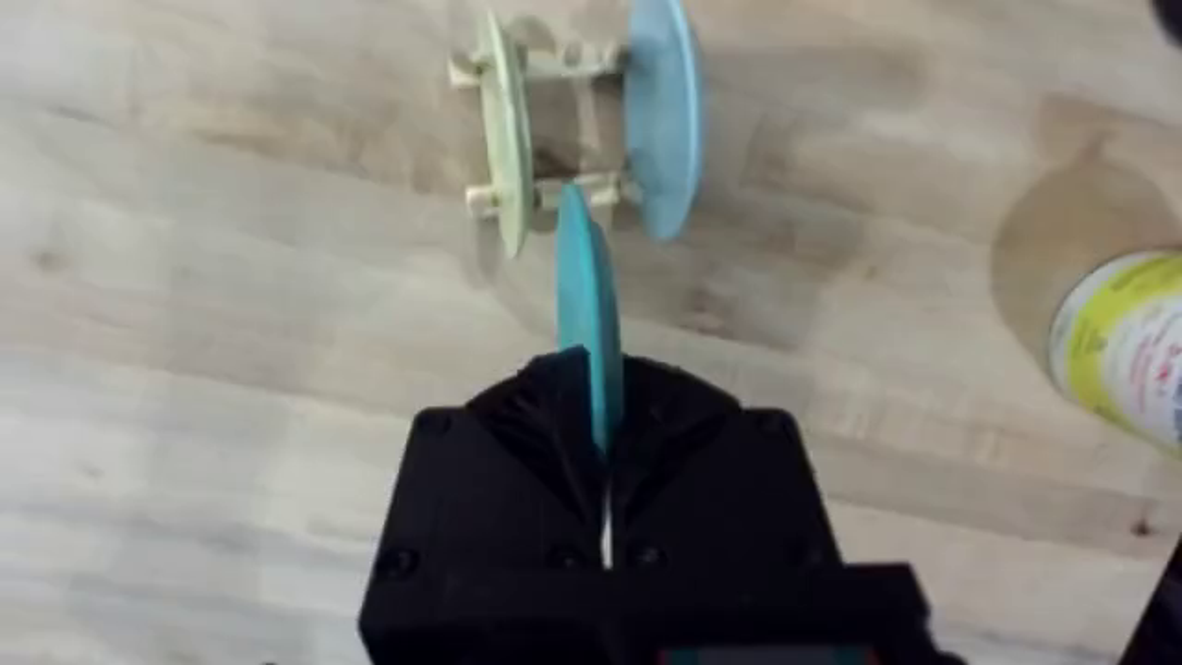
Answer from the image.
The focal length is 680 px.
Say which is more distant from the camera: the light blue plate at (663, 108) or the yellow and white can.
The yellow and white can
